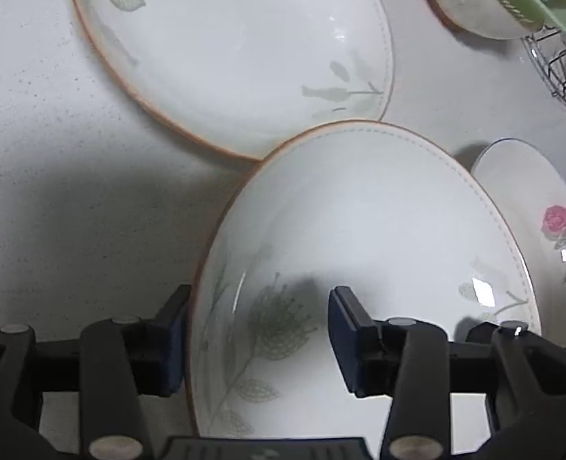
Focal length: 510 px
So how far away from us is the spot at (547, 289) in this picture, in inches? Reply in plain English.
In camera coordinates, the spot at (547, 289) has a depth of 14.9 inches.
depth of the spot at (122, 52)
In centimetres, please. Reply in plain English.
In this image, the depth of the spot at (122, 52) is roughly 20.6 centimetres.
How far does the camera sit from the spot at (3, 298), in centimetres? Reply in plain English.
The spot at (3, 298) lies at roughly 17.3 centimetres from the camera.
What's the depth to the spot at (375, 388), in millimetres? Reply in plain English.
From the lens, the spot at (375, 388) is about 115 millimetres away.
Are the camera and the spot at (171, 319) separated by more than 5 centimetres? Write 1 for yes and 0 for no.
1
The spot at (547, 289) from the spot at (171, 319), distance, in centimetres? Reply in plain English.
Straight-line distance, the spot at (547, 289) to the spot at (171, 319): 35.9 centimetres.
